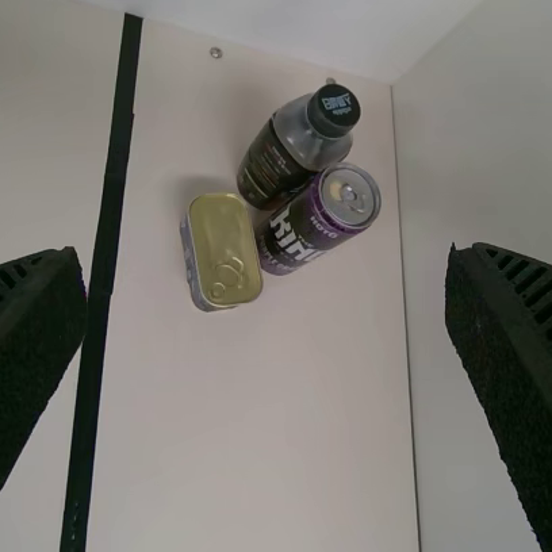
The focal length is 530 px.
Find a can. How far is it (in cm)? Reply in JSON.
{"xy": [340, 203], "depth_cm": 40.3}
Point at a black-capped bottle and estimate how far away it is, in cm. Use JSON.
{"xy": [305, 138], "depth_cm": 42.8}
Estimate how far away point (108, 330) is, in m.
0.446
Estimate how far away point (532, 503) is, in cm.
7.5
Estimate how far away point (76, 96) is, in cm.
49.7
